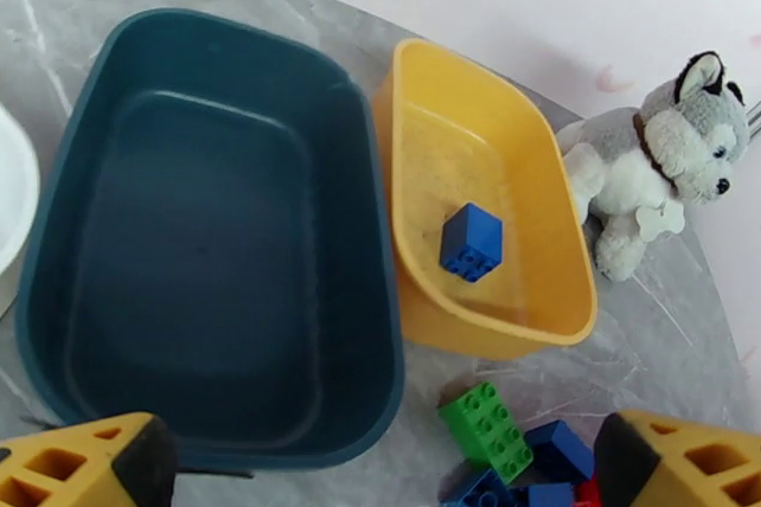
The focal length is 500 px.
If the plush husky is going to bump into the blue lego at column 472, row 233 by moving sideways, it has to move which way in the picture, right or left?
Options: left | right
Answer:
left
Which direction, right or left, do you sweep the plush husky to get it closer to the gripper, as the camera sees it?
Options: right | left
Answer:
left
